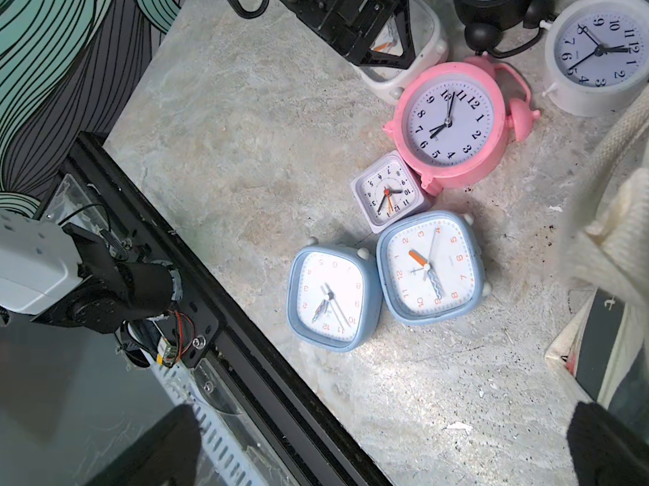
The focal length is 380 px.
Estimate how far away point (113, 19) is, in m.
0.564
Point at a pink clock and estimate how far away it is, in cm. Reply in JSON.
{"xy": [452, 123], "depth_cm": 36.5}
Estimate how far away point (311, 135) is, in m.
0.450
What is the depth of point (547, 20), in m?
0.365
